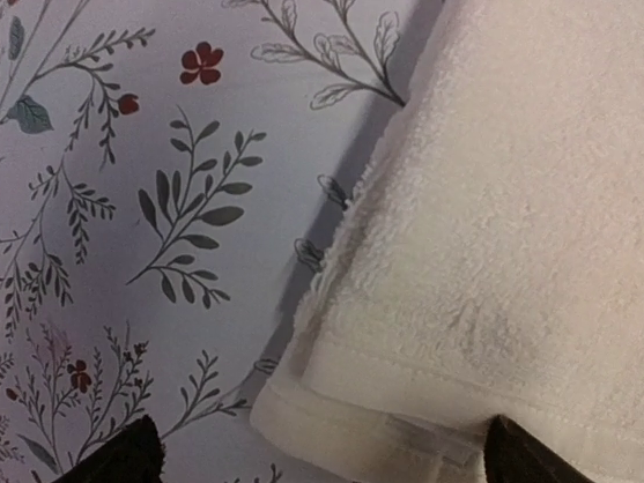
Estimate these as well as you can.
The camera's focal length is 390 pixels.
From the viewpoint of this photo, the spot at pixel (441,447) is 0.105 meters away.
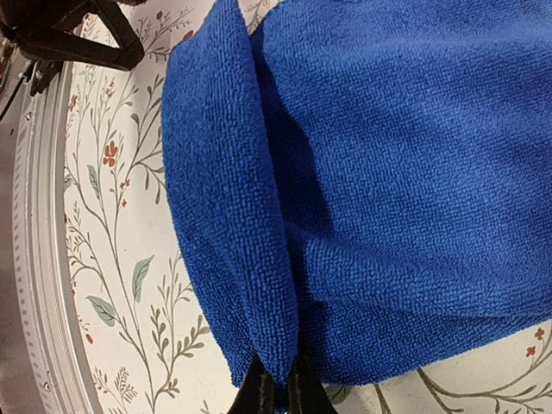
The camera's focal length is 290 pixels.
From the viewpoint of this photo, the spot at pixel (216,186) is 0.079 meters away.
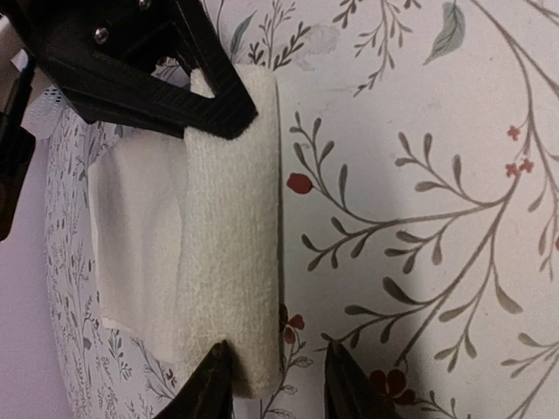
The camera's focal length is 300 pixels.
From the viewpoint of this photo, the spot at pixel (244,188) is 0.102 meters away.
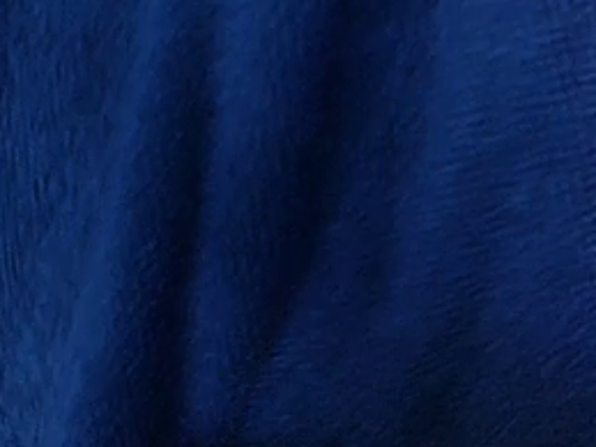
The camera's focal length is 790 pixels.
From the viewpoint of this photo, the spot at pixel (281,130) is 0.095 meters away.
